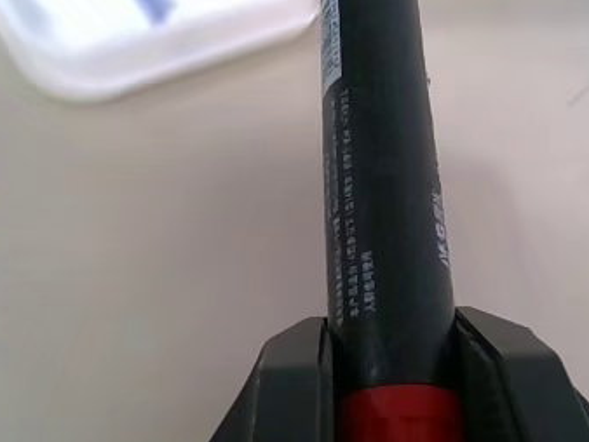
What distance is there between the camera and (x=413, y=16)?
0.121 meters

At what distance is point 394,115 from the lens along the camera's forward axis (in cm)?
10.4

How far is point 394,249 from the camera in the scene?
91mm

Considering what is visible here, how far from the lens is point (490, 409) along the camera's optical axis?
70 millimetres

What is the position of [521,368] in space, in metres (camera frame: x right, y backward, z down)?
(0.024, -0.071, 0.016)

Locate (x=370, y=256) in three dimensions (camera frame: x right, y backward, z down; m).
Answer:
(0.010, -0.091, 0.005)

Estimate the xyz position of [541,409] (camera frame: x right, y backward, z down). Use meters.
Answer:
(0.024, -0.065, 0.019)

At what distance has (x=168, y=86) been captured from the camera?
173mm

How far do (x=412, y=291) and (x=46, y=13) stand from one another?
130 millimetres

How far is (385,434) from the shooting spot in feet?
0.244

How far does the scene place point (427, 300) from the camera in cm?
8.6

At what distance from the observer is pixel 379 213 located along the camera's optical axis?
3.72 inches

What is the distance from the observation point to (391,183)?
9.7 centimetres
